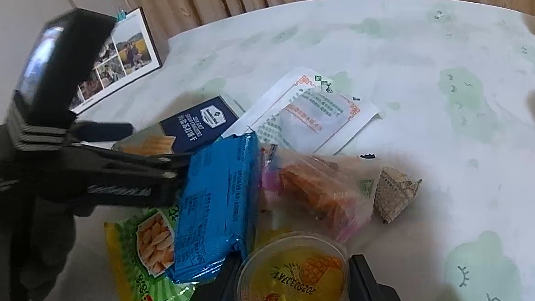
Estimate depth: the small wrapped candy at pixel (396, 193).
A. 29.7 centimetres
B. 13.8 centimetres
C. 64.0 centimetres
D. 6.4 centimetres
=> B. 13.8 centimetres
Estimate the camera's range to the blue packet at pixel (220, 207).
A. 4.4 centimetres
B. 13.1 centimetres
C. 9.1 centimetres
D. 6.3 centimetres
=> B. 13.1 centimetres
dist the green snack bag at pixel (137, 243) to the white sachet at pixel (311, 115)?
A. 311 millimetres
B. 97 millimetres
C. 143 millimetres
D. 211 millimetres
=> C. 143 millimetres
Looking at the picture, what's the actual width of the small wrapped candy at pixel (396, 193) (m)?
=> 0.020 metres
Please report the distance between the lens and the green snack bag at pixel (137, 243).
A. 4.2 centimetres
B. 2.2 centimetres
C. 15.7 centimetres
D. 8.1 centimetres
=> C. 15.7 centimetres
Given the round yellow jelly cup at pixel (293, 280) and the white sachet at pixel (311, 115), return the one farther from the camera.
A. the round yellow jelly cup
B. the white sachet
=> B. the white sachet
